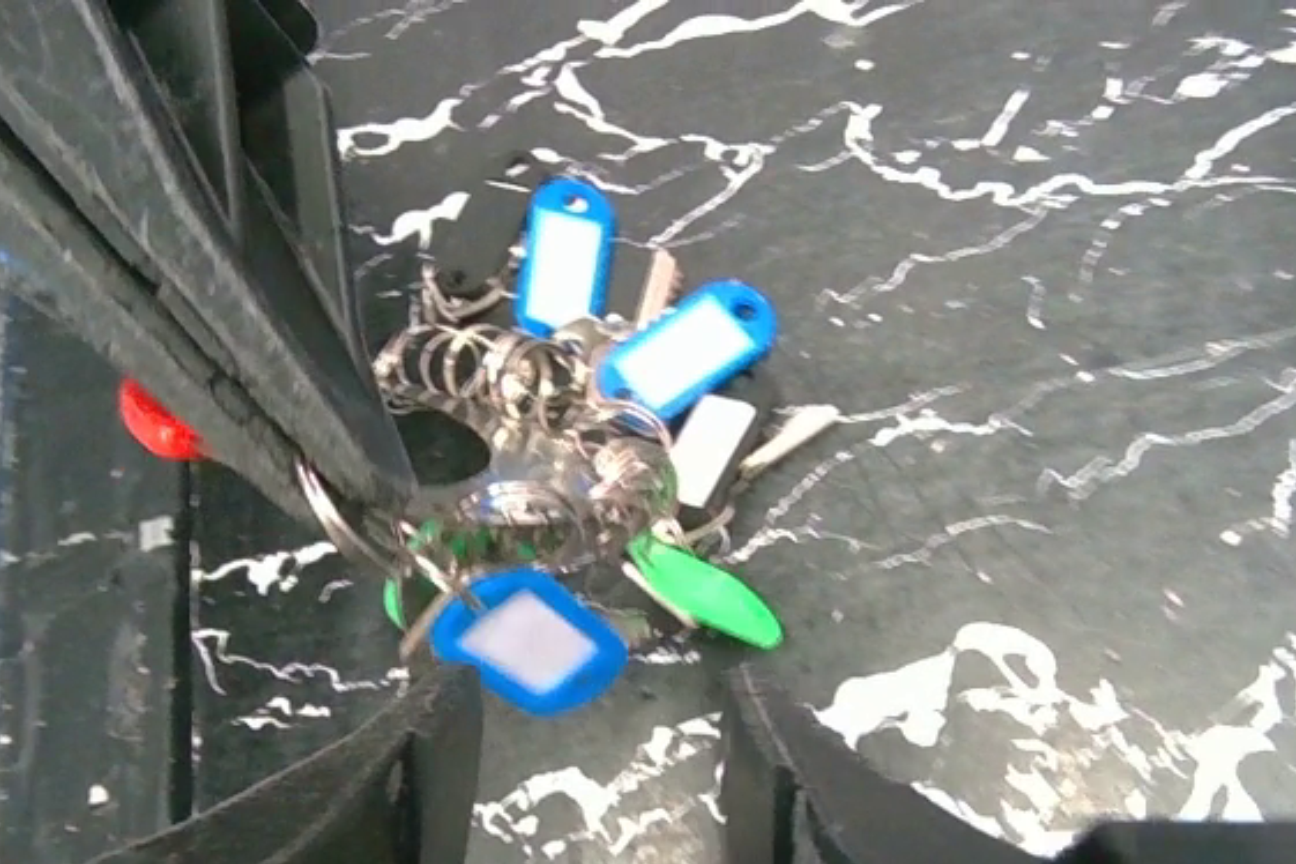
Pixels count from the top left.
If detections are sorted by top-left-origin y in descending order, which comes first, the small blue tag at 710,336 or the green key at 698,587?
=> the green key
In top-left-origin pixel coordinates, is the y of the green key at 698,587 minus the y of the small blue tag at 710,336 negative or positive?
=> positive
